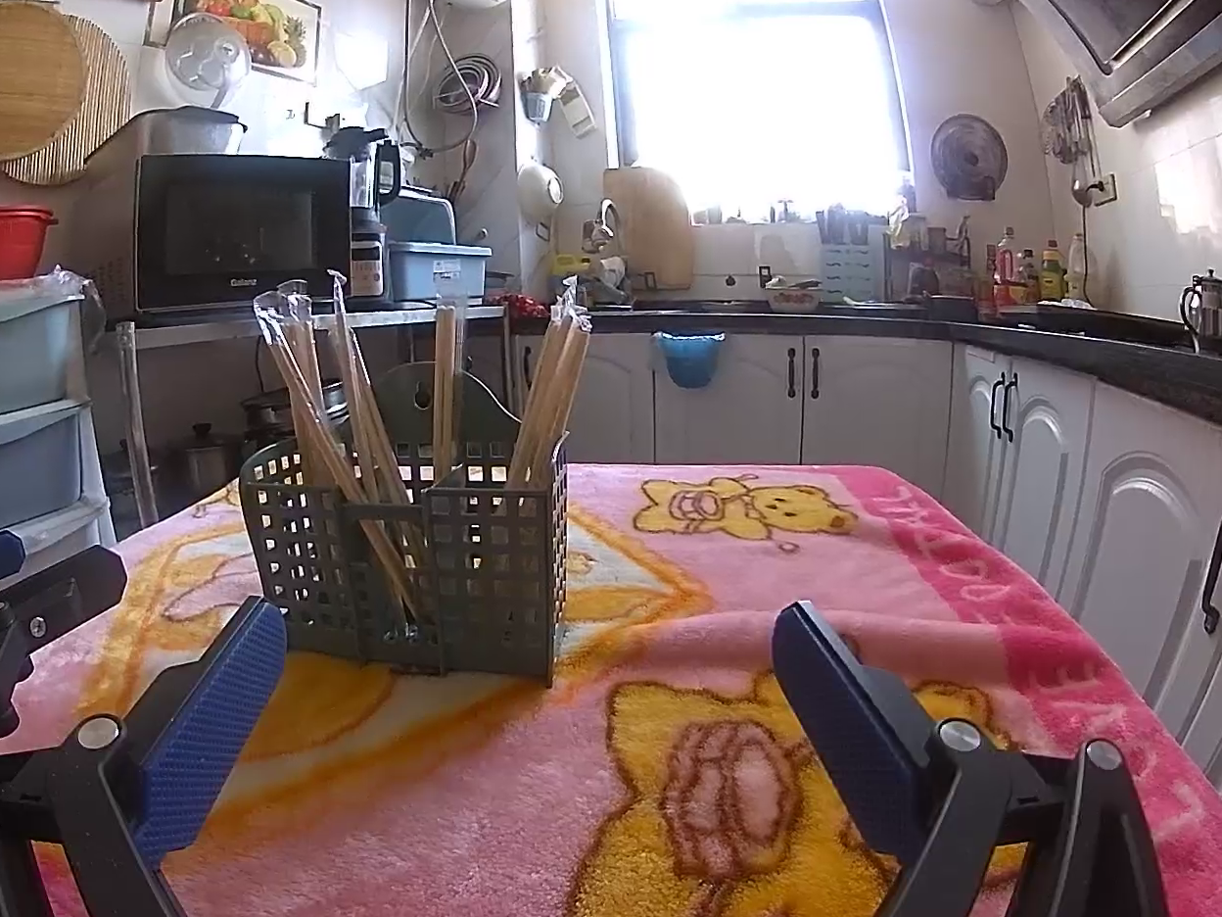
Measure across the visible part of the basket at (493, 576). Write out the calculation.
Real size ≈ 17.8 cm
Edges: (390, 666), (419, 363)
Size in pixels = √((419 − 390)² + (666 − 363)²) = 304 px
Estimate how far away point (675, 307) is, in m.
2.023
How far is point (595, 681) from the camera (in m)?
0.298
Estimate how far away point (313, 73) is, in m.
1.435
